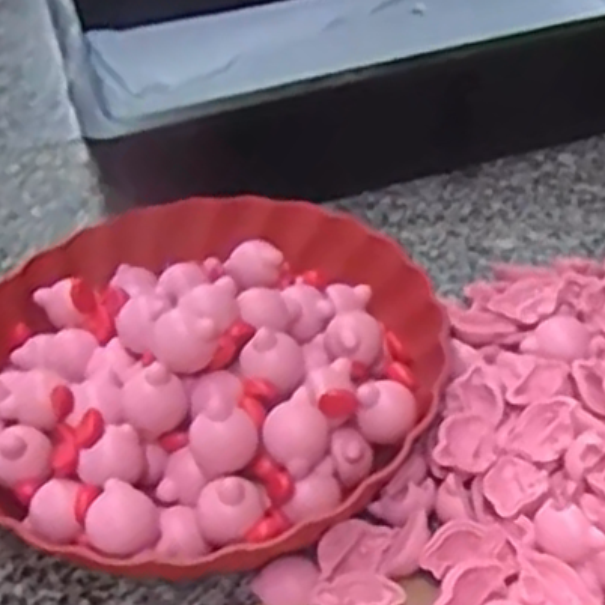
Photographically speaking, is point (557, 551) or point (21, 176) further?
point (21, 176)

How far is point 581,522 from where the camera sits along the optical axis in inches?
15.66

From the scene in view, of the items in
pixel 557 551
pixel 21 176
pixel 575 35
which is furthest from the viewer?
pixel 21 176

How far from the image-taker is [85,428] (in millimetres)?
428

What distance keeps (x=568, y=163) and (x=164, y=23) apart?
1.098 ft

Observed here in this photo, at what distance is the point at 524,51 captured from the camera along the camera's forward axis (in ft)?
1.95

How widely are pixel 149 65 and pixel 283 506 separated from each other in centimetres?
45.1

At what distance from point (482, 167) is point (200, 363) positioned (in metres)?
0.29

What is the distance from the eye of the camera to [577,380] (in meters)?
0.47

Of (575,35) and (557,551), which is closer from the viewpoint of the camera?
(557,551)

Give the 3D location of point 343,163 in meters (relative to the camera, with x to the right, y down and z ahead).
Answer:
(0.027, -0.087, 0.645)

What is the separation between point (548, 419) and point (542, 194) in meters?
0.23

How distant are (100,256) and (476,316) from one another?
0.21m

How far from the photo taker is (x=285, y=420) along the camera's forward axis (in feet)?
1.41

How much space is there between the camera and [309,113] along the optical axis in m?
0.60

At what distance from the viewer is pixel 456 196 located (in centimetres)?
64.3

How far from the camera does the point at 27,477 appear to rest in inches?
17.23

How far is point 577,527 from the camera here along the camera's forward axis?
399 millimetres

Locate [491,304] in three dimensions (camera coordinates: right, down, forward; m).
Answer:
(0.099, 0.001, 0.522)

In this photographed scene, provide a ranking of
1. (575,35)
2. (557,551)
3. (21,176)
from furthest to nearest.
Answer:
(21,176)
(575,35)
(557,551)

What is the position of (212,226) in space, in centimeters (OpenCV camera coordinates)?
(-5.0, -4.2, 57.8)

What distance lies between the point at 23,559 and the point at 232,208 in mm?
223
